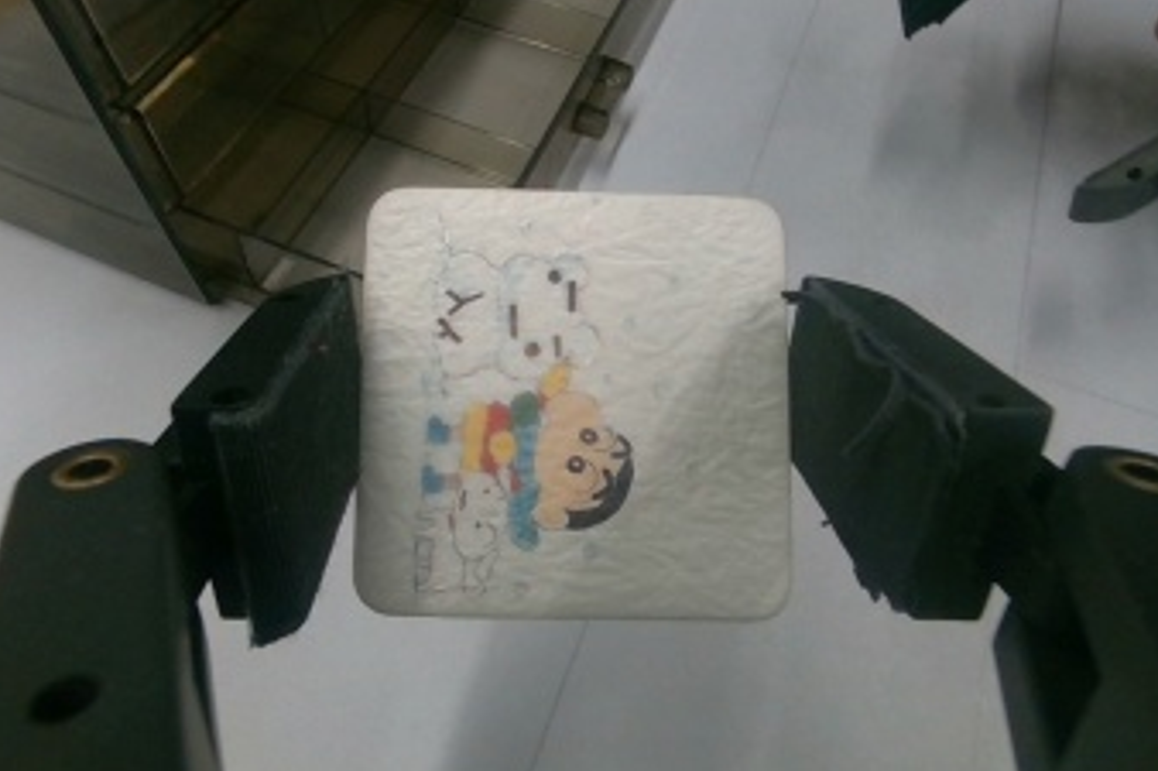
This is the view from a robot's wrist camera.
### Hey, how wide's the small white card in meters?
0.055

